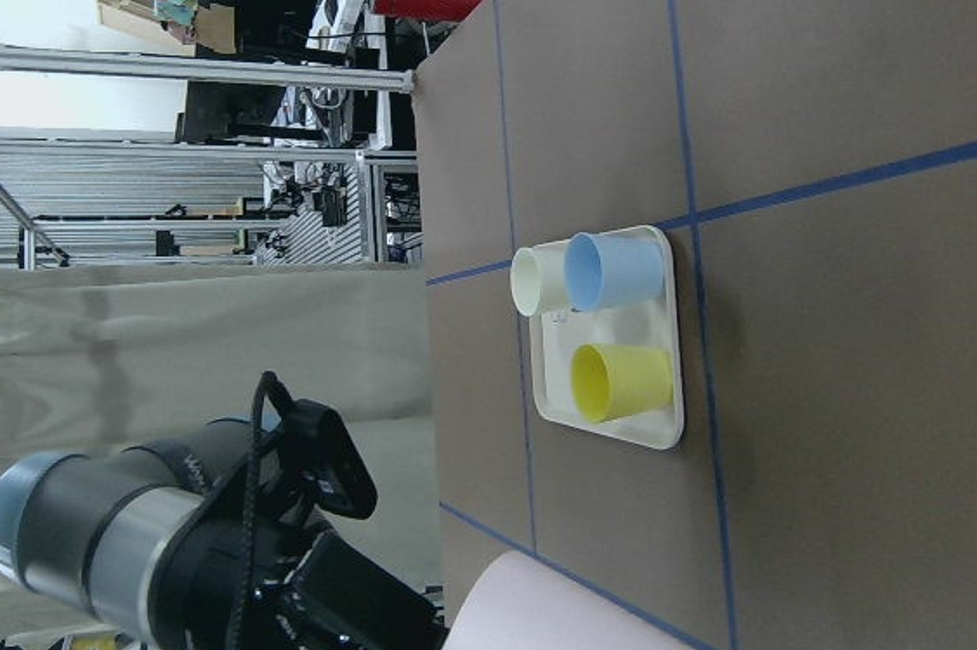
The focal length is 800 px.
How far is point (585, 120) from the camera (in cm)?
92.2
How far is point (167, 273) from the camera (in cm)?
185.9
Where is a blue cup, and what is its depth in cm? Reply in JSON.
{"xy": [611, 271], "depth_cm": 73.4}
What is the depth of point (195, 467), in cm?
45.0
